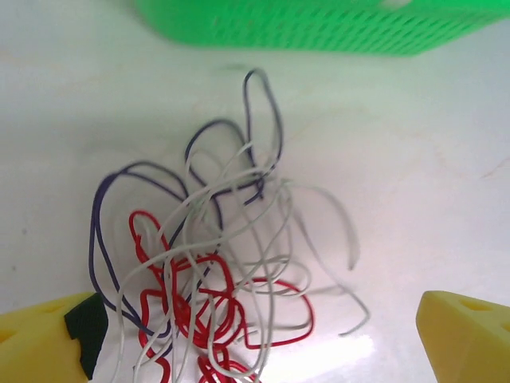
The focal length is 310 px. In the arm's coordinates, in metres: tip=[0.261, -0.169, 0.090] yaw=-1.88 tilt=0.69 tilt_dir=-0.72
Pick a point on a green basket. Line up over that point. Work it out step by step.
Green basket: pixel (386, 27)
Going straight down, the gripper lands at: (216, 282)
Error right in the image ≈ 0.071 m
Error up in the image ≈ 0.121 m
Image right, in the arm's axes = (cos(yaw), sin(yaw)) = (cos(-1.88), sin(-1.88)) = (-0.304, -0.953)
Image up, in the arm's axes = (-sin(yaw), cos(yaw)) = (0.953, -0.304)
Move = error right * image right + error up * image up = 0.071 * (-0.304, -0.953) + 0.121 * (0.953, -0.304) = (0.094, -0.104) m
Target = tip + move = (0.261, -0.169) + (0.094, -0.104) = (0.355, -0.273) m
Distance to move = sqrt(0.094^2 + (-0.104)^2) = 0.140 m
Lined up to begin with (within 0.02 m)? 0.140 >= 0.02, so no
